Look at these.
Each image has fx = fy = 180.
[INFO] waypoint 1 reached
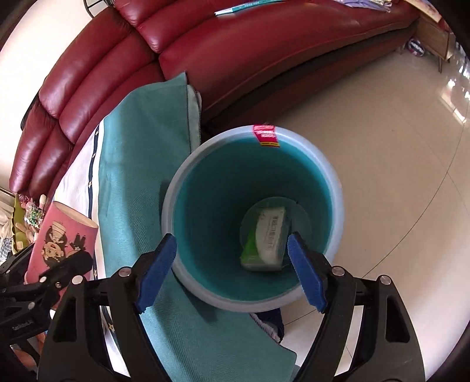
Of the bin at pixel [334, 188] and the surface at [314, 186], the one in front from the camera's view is the bin at pixel [334, 188].
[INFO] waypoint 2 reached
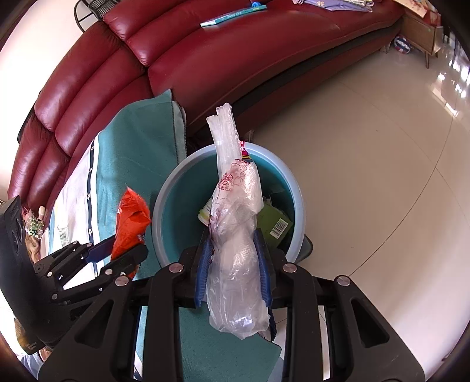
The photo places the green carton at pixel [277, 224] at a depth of 0.306 metres.
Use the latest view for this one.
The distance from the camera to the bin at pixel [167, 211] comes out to 0.293 metres.
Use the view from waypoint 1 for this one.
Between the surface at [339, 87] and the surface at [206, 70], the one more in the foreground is the surface at [206, 70].
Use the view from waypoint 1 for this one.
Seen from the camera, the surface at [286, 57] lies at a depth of 0.378 metres.
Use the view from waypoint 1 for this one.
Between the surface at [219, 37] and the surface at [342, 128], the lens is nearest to the surface at [219, 37].
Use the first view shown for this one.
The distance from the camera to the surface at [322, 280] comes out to 0.066 metres.
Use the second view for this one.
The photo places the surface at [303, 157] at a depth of 0.652 metres.
